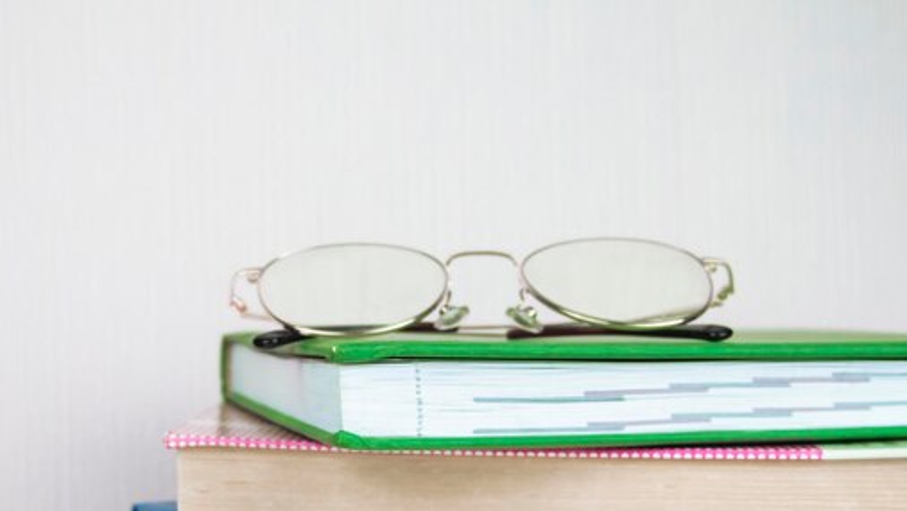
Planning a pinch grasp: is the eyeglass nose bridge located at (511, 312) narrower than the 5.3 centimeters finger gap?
yes
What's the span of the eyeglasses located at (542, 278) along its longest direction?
13.9 centimeters
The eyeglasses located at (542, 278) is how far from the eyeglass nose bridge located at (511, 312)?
1.3 centimeters
